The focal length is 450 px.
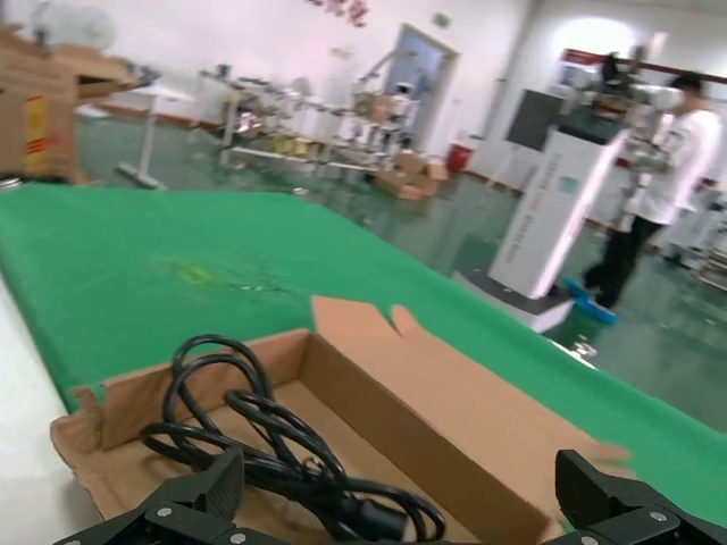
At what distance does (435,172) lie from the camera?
5241mm

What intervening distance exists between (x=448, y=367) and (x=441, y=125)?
251.42 inches

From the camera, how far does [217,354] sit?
30.6 cm

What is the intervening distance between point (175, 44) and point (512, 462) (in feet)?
15.762

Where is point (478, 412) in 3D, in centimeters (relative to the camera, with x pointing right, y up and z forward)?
(10.6, -12.9, 41.7)

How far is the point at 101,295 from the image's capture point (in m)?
0.437

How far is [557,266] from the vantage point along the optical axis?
7.846 feet

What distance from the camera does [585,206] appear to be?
2244mm

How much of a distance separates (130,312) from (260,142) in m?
4.602

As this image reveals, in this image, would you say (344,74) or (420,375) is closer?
(420,375)

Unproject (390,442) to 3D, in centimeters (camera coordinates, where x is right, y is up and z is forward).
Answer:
(1.9, -13.4, 35.5)

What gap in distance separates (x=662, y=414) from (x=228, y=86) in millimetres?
4701

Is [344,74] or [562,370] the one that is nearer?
[562,370]

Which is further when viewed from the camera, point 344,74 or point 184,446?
point 344,74

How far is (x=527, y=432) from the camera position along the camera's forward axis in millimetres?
426

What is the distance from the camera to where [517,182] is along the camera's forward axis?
636.5 cm

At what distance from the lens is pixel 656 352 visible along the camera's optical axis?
2.864 m
